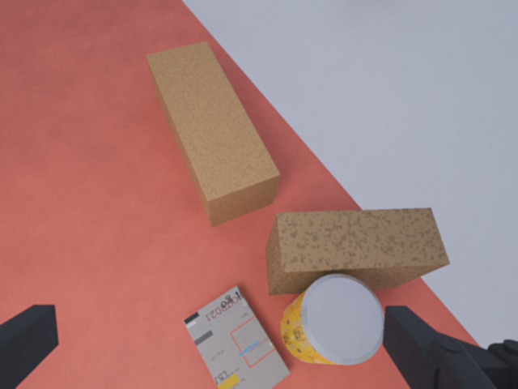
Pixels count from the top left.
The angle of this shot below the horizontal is 63°.
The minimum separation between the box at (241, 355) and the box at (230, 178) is 79 millimetres.
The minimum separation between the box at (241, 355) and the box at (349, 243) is 26 millimetres.
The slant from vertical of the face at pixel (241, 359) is 90°.
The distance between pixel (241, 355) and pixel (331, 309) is 129 millimetres.
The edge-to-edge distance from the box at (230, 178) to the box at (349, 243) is 51 millimetres.
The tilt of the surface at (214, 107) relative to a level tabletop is 0°.
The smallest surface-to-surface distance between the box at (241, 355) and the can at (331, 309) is 11 millimetres.
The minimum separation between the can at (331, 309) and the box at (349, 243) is 5 millimetres.
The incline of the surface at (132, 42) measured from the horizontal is 0°.
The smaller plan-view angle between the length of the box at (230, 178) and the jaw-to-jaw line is 65°.
